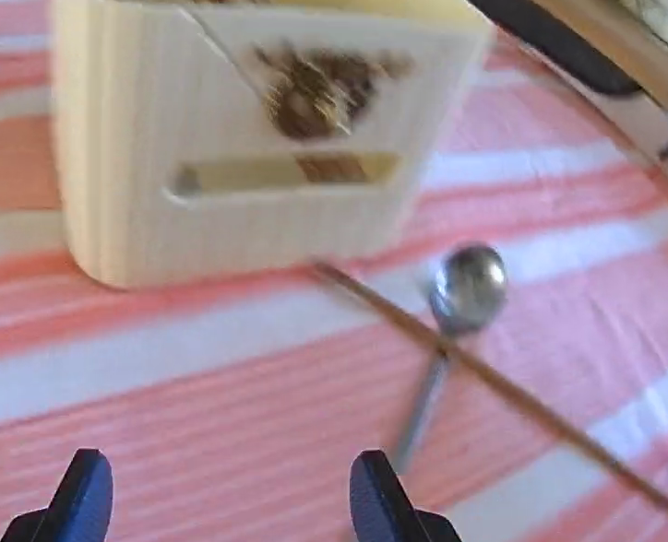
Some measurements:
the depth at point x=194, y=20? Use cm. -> 14.9 cm
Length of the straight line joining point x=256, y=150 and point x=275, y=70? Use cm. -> 3.3 cm
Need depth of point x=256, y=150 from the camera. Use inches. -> 7.7 in
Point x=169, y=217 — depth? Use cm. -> 20.5 cm
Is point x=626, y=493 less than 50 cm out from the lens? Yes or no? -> yes
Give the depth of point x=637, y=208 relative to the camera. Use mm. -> 421 mm
